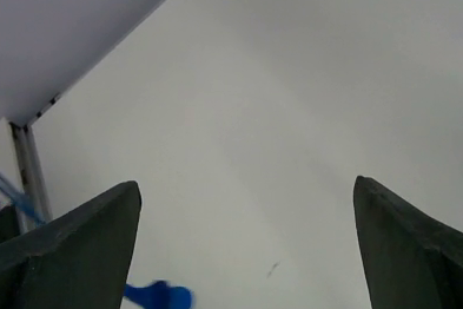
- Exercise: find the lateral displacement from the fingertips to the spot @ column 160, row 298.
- 8.3 centimetres left.
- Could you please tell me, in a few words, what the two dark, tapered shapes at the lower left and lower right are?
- Gripper fingers
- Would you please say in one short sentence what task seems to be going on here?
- The exact task is unclear, but it may involve picking up or moving the blue item near the bottom edge.
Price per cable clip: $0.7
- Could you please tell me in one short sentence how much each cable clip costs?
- Each cable clip costs $0.7.
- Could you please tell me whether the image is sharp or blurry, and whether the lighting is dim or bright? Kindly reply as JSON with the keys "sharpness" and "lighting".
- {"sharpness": "blurry", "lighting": "dim"}
